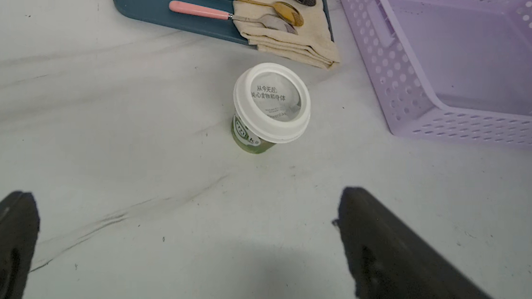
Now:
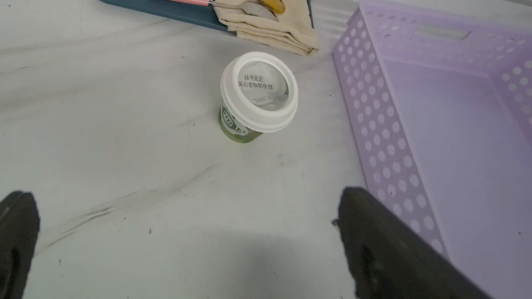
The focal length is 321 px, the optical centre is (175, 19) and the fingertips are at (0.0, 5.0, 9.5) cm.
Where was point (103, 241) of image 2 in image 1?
[117, 247]
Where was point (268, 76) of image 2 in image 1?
[281, 87]
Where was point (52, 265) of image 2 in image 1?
[68, 269]
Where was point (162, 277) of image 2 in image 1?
[175, 286]
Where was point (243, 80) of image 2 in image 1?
[256, 90]
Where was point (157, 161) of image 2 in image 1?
[170, 169]
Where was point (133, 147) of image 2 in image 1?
[147, 155]
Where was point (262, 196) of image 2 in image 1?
[274, 207]
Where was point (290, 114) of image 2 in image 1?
[303, 125]
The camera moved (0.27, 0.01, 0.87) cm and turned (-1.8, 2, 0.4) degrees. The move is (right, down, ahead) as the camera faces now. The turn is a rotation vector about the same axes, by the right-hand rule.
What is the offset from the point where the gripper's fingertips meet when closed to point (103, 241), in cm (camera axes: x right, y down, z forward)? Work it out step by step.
Same point in image 1: (117, 247)
Lens distortion: small
Corrected for the turn = (117, 247) rotated by (1.8, -2, -0.4) degrees = (108, 234)
Shift in y = 234 − 241 = -7 px, too small to triangulate
Depth ≈ 26.2 cm
Right of the camera ≈ -6.0 cm
Down from the camera ≈ 17.0 cm
Offset = (right, down, depth) − fingertips = (-6.0, 17.0, 26.2) − (0.0, 5.0, 9.5) = (-6.0, 12.0, 16.7) cm
Would the fingertips close on that exact spot? no
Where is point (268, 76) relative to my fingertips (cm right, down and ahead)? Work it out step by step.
Same point in image 1: (281, 87)
Lens distortion: small
Corrected for the turn = (281, 87) rotated by (1.8, -2, -0.4) degrees = (269, 75)
Shift in x = 269 − 268 = 1 px, too small to triangulate
Depth ≈ 31.1 cm
Right of the camera ≈ 9.0 cm
Down from the camera ≈ 5.2 cm
Offset = (right, down, depth) − fingertips = (9.0, 5.2, 31.1) − (0.0, 5.0, 9.5) = (9.0, 0.2, 21.6) cm
Would the fingertips close on that exact spot? no
